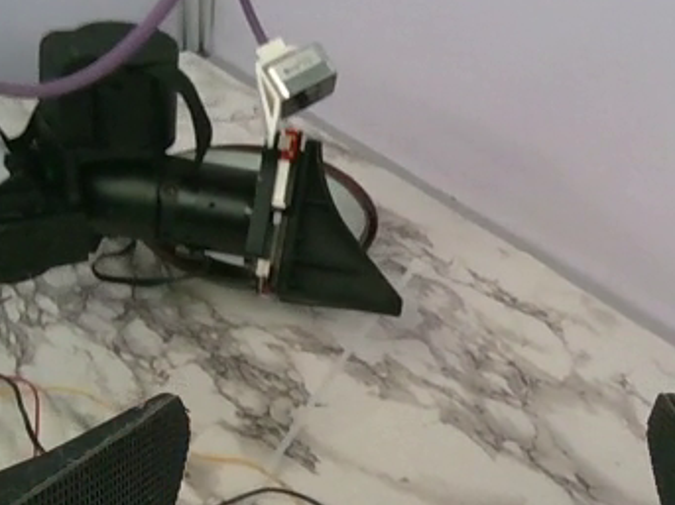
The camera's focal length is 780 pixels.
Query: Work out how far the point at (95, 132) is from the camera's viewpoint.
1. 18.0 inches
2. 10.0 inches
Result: 1.
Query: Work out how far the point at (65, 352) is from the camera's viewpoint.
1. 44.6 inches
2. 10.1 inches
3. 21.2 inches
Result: 3.
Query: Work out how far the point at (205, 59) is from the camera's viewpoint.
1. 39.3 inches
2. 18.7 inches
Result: 1.
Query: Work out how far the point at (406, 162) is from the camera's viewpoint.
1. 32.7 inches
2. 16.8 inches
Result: 1.
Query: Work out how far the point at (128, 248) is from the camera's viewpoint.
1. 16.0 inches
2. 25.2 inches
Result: 2.
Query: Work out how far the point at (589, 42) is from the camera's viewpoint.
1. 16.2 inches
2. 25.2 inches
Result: 2.
